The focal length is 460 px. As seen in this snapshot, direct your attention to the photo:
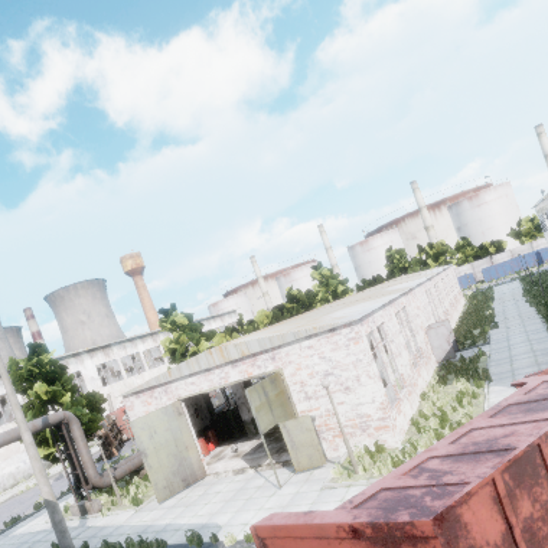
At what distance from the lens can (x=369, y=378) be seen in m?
17.4

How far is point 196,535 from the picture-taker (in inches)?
526

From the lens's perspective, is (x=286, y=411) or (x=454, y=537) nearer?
(x=454, y=537)

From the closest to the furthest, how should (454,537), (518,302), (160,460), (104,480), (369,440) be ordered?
(454,537) → (369,440) → (160,460) → (104,480) → (518,302)

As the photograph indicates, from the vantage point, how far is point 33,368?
2287 centimetres

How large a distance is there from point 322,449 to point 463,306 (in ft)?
144

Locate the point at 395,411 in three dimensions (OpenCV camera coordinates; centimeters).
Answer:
(468, 554, 1825)

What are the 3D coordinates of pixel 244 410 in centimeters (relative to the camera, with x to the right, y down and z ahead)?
(-176, 801, 2578)

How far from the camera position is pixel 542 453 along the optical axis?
271 inches

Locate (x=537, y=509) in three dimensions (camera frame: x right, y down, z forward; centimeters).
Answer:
(363, 334, 655)

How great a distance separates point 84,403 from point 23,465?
1922 centimetres

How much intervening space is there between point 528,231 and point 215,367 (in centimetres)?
7742

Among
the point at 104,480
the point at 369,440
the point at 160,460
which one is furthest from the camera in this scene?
the point at 104,480

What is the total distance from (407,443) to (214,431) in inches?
497

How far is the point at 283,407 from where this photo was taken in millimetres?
18123

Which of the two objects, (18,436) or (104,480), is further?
(104,480)

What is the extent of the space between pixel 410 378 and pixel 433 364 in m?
7.08

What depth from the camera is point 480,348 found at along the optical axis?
27877 millimetres

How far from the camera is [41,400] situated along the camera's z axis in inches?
875

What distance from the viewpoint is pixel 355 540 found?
19.2ft

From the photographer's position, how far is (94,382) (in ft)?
154

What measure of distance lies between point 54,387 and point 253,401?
12106mm

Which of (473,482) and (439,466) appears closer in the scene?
(473,482)
